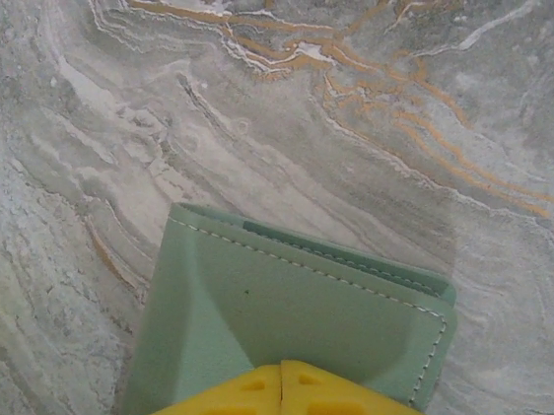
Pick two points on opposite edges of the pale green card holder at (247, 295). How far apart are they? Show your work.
True span ~ 7.4 cm
Edge pixels: (143, 318), (431, 393)
Span in the image = sqrt((431 - 143)**2 + (393 - 318)**2) = 298 px
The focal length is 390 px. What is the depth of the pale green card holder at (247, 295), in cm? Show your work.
Depth = focal length * true span / span in the image = 390 * 7.4 / 298 = 9.7 cm
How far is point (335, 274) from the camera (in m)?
0.089
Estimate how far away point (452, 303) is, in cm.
9.5
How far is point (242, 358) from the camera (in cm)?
9.6
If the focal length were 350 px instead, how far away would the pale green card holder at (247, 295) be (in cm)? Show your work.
Depth = focal length * true span / span in the image = 350 * 7.4 / 298 = 8.7 cm
